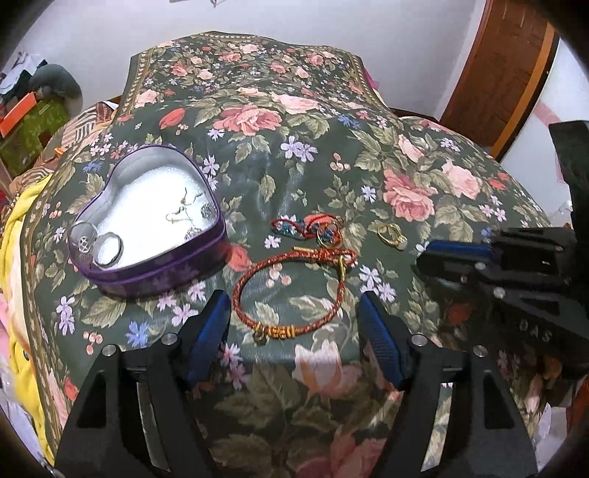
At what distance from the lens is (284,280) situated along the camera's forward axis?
126 millimetres

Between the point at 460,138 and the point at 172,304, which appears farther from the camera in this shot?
the point at 460,138

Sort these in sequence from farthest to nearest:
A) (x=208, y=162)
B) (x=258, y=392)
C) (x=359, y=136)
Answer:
(x=359, y=136)
(x=208, y=162)
(x=258, y=392)

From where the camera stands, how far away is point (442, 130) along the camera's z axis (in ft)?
0.730

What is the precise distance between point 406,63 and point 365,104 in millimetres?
1378

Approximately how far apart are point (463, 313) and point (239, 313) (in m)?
0.146

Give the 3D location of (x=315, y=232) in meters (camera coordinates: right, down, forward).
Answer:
(0.014, -0.003, 0.152)

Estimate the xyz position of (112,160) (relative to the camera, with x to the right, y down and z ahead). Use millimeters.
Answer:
(-173, -72, 153)

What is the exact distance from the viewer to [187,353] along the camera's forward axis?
65 mm

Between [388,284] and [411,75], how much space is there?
199.8cm

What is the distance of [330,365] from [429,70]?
2.179 m

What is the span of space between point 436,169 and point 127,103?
552 millimetres

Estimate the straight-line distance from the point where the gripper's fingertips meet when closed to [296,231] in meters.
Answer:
0.043

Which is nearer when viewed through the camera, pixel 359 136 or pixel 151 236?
pixel 151 236

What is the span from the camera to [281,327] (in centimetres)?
10.9

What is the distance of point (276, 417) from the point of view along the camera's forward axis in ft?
0.262

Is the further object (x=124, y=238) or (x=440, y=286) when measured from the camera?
(x=440, y=286)

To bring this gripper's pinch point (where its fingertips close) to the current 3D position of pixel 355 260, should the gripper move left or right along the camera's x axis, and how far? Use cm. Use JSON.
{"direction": "right", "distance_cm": 3.9}

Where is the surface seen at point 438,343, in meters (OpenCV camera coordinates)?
(0.092, 0.069, 0.113)

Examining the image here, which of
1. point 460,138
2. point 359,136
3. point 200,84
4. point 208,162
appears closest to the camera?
point 208,162

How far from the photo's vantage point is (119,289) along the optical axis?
0.091m

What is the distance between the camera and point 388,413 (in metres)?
0.086

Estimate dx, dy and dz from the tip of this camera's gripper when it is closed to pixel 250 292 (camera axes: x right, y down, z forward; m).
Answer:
(-0.024, -0.004, -0.012)

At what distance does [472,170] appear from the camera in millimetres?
174

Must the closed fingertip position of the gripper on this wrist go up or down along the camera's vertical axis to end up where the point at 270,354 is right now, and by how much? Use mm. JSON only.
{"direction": "down", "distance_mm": 24}

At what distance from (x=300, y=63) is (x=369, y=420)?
72.4 cm

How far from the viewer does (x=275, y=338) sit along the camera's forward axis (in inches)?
4.21
